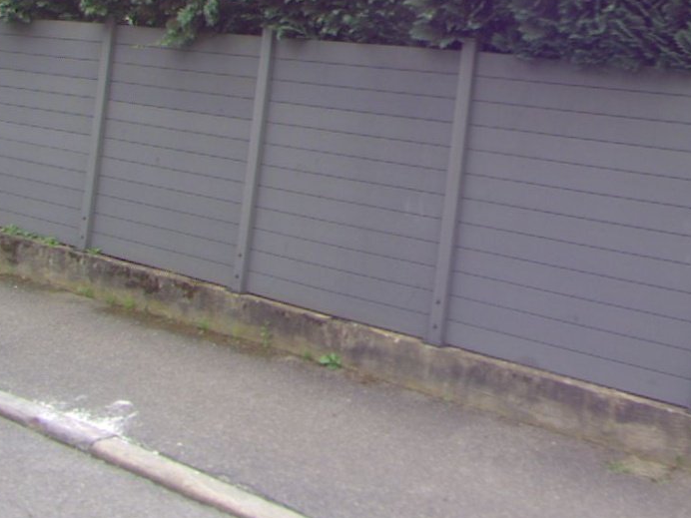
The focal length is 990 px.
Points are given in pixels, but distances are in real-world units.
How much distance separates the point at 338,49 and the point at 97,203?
2.69 meters

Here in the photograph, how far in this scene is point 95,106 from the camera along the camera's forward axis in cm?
858

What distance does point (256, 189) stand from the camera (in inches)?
289

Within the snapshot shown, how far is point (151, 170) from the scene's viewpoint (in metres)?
8.17

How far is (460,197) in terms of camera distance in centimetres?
614

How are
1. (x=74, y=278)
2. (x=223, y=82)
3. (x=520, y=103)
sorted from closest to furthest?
(x=520, y=103), (x=223, y=82), (x=74, y=278)

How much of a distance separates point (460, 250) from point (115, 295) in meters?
3.22

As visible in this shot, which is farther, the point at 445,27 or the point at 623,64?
the point at 445,27

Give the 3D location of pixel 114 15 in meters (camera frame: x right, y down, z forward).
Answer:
(-1.90, -1.98, 8.64)

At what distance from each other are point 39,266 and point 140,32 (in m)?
2.10

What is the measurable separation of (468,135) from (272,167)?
170cm

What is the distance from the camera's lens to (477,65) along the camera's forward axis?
238 inches

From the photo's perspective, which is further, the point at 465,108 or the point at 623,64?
the point at 465,108

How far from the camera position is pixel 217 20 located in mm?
7475

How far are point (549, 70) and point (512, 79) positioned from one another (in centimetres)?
27

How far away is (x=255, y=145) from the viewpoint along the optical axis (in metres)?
7.30

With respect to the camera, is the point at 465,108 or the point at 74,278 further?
the point at 74,278

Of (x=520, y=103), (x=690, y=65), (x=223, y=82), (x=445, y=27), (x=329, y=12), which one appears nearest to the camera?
(x=690, y=65)

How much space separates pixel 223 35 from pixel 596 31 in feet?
10.7

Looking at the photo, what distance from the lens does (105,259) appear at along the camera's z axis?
27.6ft

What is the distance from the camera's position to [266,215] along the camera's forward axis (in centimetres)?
733

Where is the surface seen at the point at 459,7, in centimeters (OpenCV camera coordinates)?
(70, -150, 600)

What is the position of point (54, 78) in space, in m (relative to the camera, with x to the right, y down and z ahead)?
(-2.44, -1.51, 8.98)
